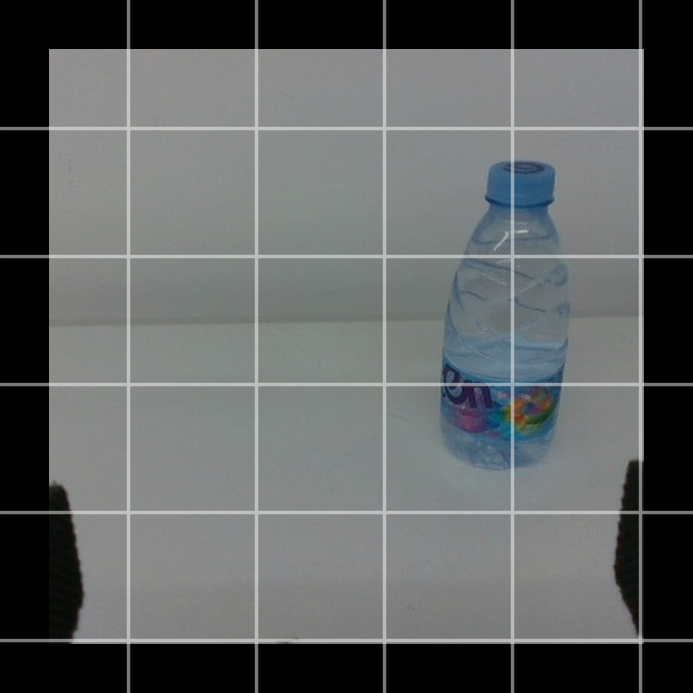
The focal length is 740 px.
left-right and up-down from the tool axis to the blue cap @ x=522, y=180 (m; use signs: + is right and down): 0.089, -0.025
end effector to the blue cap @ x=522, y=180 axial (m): 0.262
